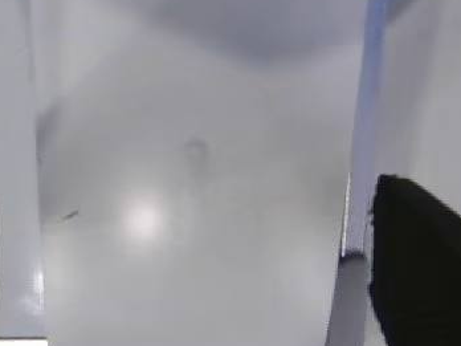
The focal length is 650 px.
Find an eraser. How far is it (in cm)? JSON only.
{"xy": [198, 110], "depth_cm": 11.9}
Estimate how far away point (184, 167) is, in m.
0.123
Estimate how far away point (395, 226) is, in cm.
10.7
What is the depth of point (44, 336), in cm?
17.5
